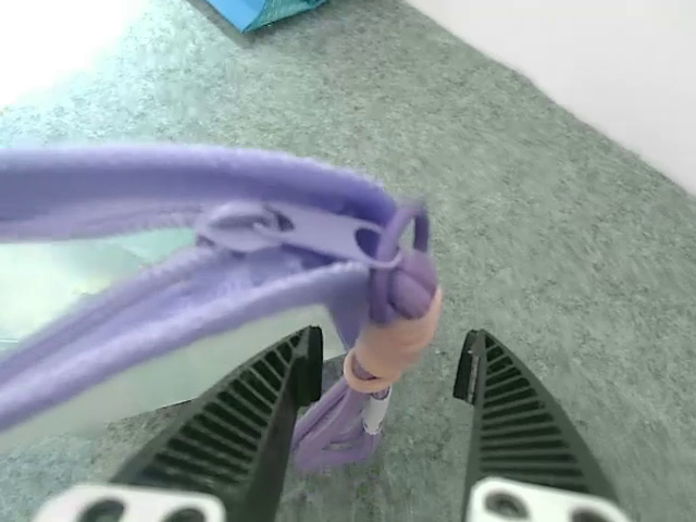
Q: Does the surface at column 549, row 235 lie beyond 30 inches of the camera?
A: No
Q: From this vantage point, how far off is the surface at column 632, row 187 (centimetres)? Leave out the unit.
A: 34.5
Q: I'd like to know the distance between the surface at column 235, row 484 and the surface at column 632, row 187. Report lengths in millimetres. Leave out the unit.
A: 351
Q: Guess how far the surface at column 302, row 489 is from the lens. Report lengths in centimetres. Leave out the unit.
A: 23.6
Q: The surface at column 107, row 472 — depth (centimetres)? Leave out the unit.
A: 23.4
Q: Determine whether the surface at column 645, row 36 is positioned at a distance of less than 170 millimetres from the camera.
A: No
